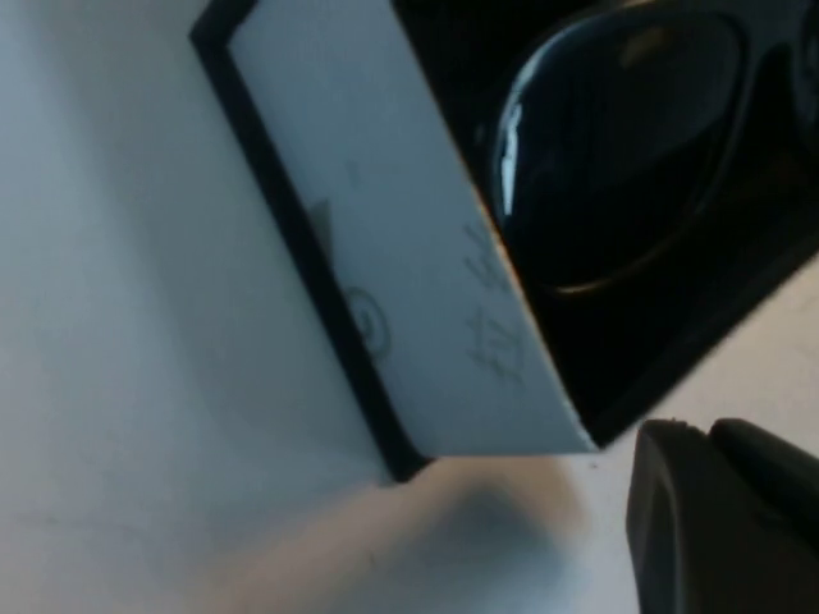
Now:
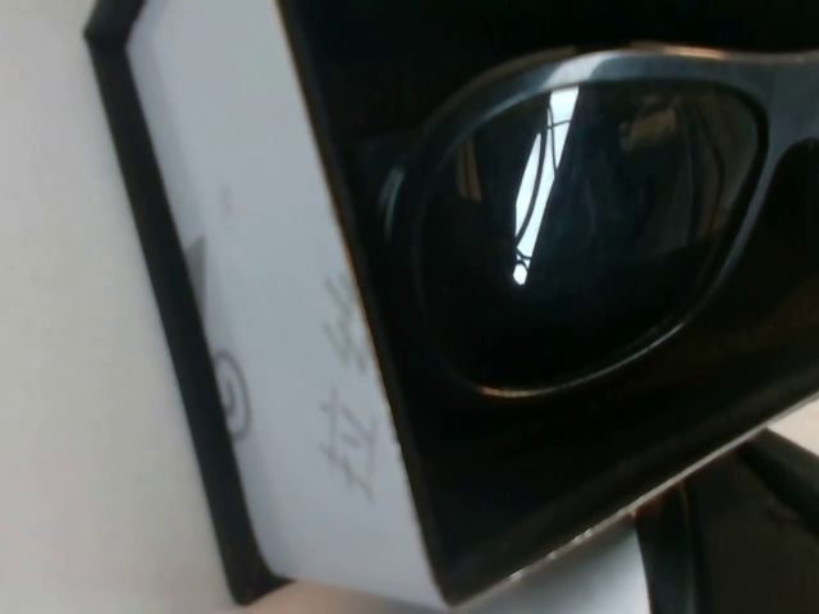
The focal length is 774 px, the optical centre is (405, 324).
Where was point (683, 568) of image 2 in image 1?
on the gripper
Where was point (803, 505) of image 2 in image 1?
on the gripper
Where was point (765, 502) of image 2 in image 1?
on the gripper
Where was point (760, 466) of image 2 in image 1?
on the gripper
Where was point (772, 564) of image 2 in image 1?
on the gripper
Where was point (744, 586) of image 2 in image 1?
on the gripper
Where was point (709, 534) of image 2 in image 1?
on the gripper
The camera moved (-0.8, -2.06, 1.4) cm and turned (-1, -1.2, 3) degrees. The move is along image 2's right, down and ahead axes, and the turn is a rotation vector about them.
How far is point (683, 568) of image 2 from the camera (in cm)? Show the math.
In image 1: it moves with the camera, so can't triangulate
Depth ≈ 7.6 cm
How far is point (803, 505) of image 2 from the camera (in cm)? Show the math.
In image 1: it moves with the camera, so can't triangulate
Depth ≈ 8.7 cm
